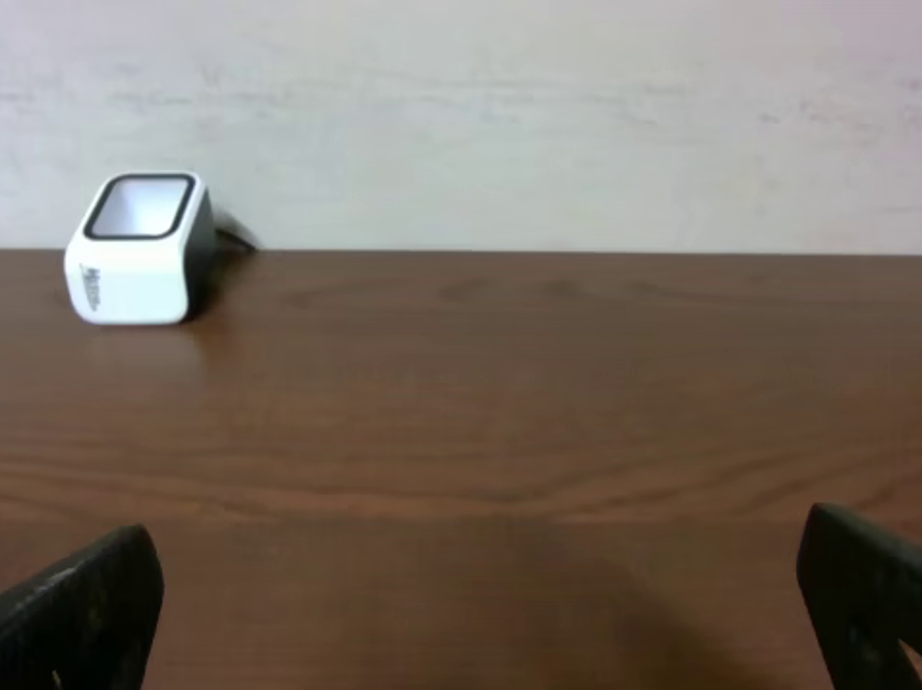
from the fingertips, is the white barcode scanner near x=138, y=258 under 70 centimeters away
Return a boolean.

True

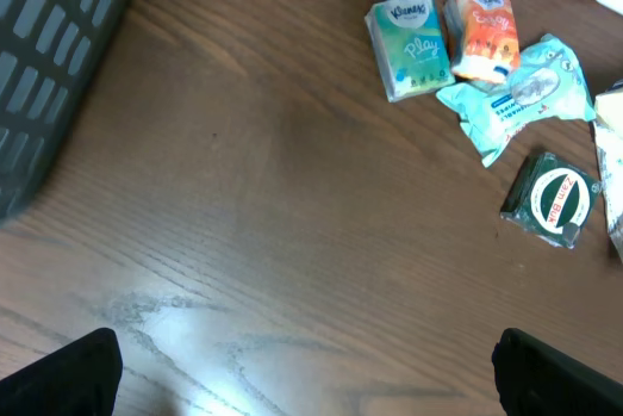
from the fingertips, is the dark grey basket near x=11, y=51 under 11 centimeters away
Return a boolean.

False

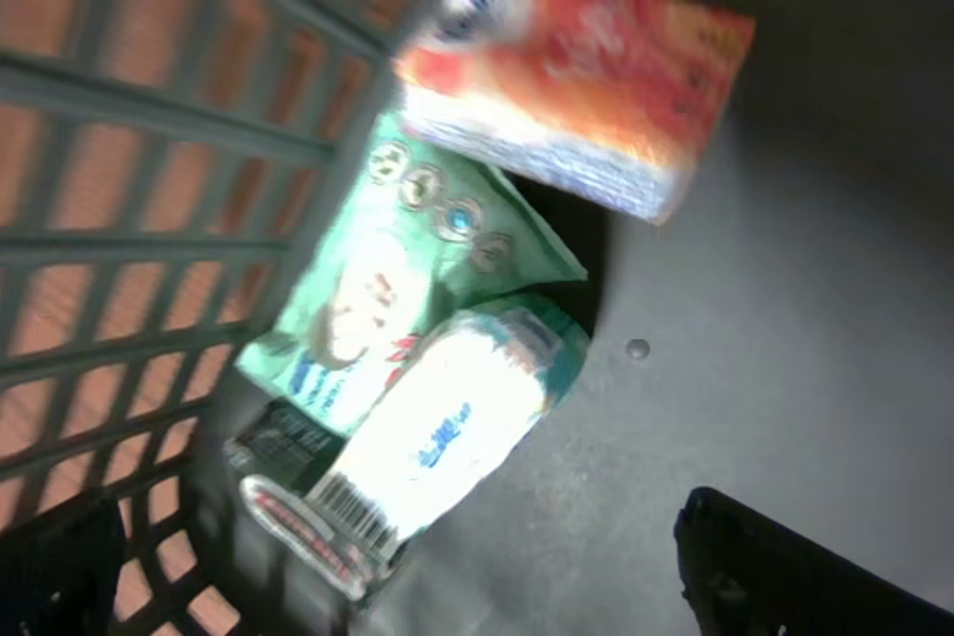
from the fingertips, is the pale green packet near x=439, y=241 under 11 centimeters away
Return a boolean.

True

